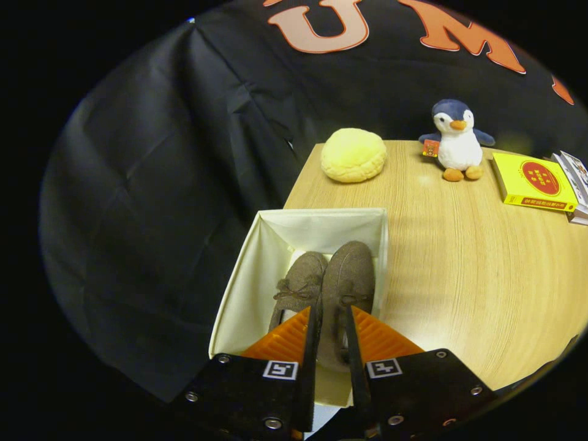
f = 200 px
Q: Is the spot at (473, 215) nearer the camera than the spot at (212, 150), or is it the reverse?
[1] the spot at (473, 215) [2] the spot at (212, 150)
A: 1
